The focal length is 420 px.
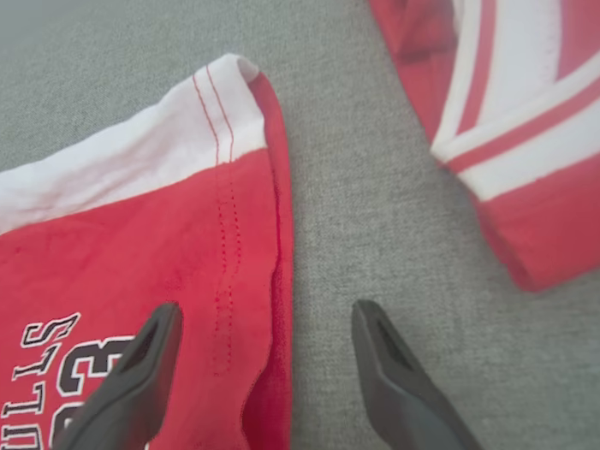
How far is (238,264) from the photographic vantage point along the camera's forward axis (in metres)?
0.124

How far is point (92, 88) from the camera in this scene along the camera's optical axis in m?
0.207

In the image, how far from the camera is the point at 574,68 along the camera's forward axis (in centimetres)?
9.7

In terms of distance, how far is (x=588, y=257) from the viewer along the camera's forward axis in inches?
3.53

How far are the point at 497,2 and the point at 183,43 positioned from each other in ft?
0.442

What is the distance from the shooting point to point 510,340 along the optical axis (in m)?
0.101

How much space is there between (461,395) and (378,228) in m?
0.048

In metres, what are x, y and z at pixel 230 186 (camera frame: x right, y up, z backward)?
(-0.021, 0.012, -0.130)

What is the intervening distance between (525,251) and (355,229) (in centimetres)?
4.6

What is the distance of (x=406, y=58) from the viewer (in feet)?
0.458

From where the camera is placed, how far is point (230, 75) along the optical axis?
0.413 ft

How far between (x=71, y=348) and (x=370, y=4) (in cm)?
15.4

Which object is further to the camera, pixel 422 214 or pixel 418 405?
pixel 422 214

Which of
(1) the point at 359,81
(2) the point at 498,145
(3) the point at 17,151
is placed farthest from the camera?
(3) the point at 17,151

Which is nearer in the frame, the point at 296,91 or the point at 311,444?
the point at 311,444

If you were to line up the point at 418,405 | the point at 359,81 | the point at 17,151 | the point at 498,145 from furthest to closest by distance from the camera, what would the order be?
the point at 17,151, the point at 359,81, the point at 498,145, the point at 418,405

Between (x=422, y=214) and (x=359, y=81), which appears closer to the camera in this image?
(x=422, y=214)

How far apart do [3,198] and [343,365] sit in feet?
0.435

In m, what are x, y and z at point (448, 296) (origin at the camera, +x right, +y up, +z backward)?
(0.037, -0.018, -0.109)

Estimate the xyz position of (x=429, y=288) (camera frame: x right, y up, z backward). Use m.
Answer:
(0.033, -0.017, -0.112)

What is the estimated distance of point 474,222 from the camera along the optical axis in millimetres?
115

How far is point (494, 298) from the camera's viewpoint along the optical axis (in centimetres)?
10.6

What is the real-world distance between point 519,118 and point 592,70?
0.059 ft
